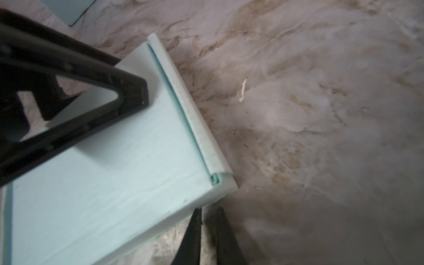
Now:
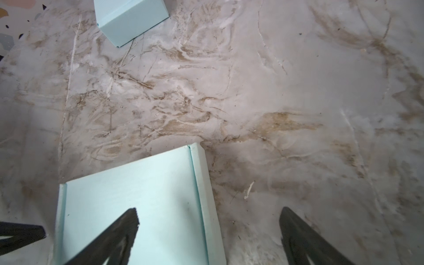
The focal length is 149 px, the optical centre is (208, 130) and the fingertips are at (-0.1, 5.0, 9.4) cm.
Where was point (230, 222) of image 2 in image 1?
[230, 133]
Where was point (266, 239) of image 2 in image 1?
[280, 132]
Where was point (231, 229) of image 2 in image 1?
[233, 141]
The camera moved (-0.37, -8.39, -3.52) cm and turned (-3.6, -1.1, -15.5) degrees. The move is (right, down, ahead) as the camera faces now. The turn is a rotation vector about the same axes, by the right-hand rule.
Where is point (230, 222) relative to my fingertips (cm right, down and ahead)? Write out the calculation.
Same point in image 1: (230, 133)
Lens distortion: small
Without the rotation = (230, 133) rotated by (3.6, 1.1, 15.5) degrees = (233, 130)
Parallax in y = 130 − 222 = -92 px
Pixels from centre = 130 − 130 = 0 px
Depth = (focal length × move down − pixels from centre × move ahead) / parallax = (149 × (-8.39) − 0 × (-3.52)) / (-92) = (-1250.11 − 0) / (-92) = -1250.11 / (-92) = 13.6 cm
Right of the camera ≈ 2.0 cm
Down from the camera ≈ 7.8 cm
Offset = (right, down, depth) − fingertips = (2.0, 7.8, 13.6) − (-0.1, 5.0, 9.4) = (2.1, 2.8, 4.2) cm
Between the fingers? no
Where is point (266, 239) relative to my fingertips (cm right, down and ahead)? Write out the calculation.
Same point in image 1: (280, 132)
Lens distortion: small
Without the rotation = (280, 132) rotated by (3.6, 1.1, 15.5) degrees = (281, 142)
Parallax in y = 142 − 239 = -97 px
Pixels from centre = 142 − 130 = 12 px
Depth = (focal length × move down − pixels from centre × move ahead) / parallax = (149 × (-8.39) − 12 × (-3.52)) / (-97) = (-1250.11 − (-42.24)) / (-97) = -1207.87 / (-97) = 12.5 cm
Right of the camera ≈ 4.9 cm
Down from the camera ≈ 8.5 cm
Offset = (right, down, depth) − fingertips = (4.9, 8.5, 12.5) − (-0.1, 5.0, 9.4) = (5.0, 3.5, 3.1) cm
Between the fingers? no
